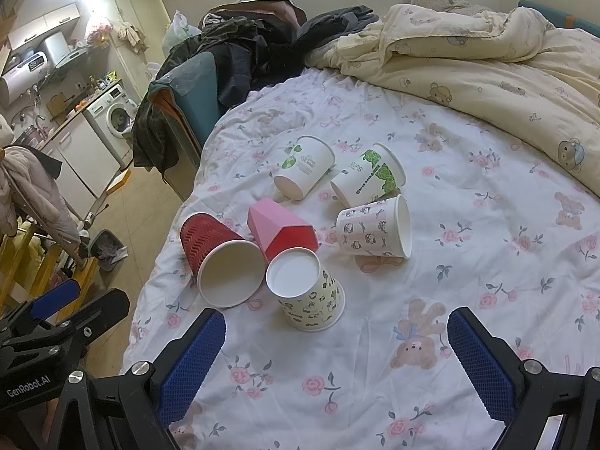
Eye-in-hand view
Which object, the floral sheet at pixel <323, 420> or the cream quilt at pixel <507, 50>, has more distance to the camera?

The cream quilt

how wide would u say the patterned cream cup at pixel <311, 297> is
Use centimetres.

Around 5.2 cm

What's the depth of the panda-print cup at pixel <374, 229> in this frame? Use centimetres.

Around 27.1 cm

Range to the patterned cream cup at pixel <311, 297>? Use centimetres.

Around 23.4 cm

